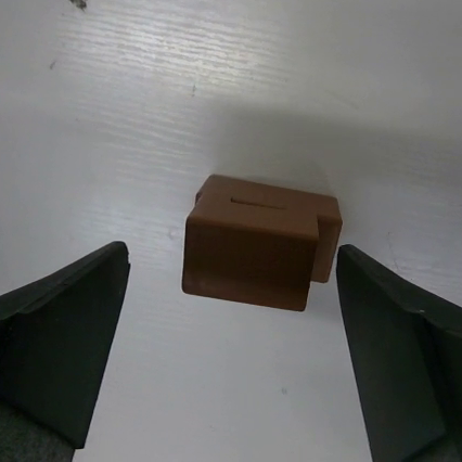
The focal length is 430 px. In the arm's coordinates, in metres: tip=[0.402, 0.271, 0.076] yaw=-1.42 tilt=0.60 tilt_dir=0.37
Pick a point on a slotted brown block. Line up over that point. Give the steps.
Slotted brown block: at (260, 240)
Going straight down, the gripper lands at: (230, 253)
Error right in the picture ≈ 0.011 m
Error up in the picture ≈ 0.007 m
Picture right, in the arm's axes = (cos(yaw), sin(yaw)) = (cos(-1.42), sin(-1.42)) = (0.150, -0.989)
Picture up, in the arm's axes = (-sin(yaw), cos(yaw)) = (0.989, 0.150)
Move = error right × picture right + error up × picture up = 0.011 × (0.150, -0.989) + 0.007 × (0.989, 0.150) = (0.009, -0.010) m
New position = tip + move = (0.402, 0.271) + (0.009, -0.010) = (0.411, 0.261) m
Length of the move = √(0.009² + (-0.010)²) = 0.013 m
Lined up before moving (within 0.02 m)? 0.013 < 0.02, so yes
